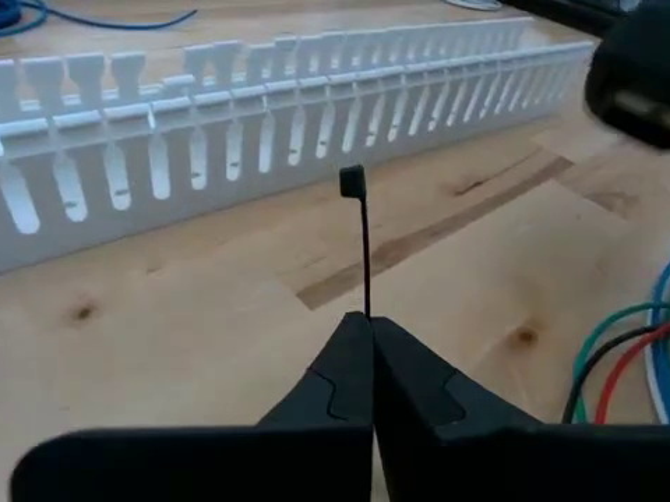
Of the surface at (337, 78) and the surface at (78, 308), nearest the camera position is the surface at (78, 308).
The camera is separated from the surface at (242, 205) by 0.19 m.
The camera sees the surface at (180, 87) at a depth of 0.18 m.
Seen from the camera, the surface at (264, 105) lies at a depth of 0.17 m.
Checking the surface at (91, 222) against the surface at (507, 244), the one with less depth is the surface at (91, 222).
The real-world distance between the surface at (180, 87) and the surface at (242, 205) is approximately 0.05 m.
